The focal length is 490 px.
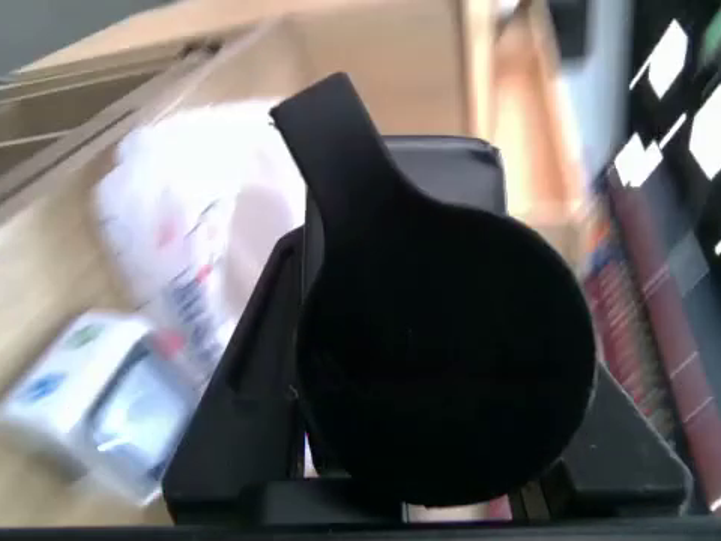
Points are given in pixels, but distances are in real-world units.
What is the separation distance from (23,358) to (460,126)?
2.126ft

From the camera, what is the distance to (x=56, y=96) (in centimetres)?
80.3

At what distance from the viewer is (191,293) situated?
36.1 cm

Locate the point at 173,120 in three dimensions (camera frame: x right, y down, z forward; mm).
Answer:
(-148, -118, 381)

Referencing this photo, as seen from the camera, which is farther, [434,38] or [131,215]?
[434,38]

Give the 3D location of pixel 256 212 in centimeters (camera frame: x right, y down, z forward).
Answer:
(-9.3, -5.2, 43.5)

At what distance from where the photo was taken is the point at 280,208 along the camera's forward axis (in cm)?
43.9

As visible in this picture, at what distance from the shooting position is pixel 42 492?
0.33m

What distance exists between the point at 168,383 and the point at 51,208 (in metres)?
0.15

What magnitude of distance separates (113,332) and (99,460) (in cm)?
8.1

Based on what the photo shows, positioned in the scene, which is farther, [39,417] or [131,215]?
[131,215]

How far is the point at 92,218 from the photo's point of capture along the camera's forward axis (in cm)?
35.9

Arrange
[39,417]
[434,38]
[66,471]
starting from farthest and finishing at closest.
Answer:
[434,38]
[66,471]
[39,417]

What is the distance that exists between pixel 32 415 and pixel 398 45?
0.65 m

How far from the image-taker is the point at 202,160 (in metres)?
0.37

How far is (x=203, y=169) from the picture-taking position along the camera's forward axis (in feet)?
1.22

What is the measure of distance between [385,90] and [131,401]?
0.59m

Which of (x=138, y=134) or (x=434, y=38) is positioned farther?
(x=434, y=38)

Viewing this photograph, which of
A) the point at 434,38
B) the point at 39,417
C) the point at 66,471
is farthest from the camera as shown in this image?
the point at 434,38

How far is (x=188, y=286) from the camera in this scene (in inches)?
14.20

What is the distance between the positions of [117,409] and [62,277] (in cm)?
10.5

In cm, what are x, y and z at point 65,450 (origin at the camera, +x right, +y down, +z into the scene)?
(-17.8, 10.8, 28.8)

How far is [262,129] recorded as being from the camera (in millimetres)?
396
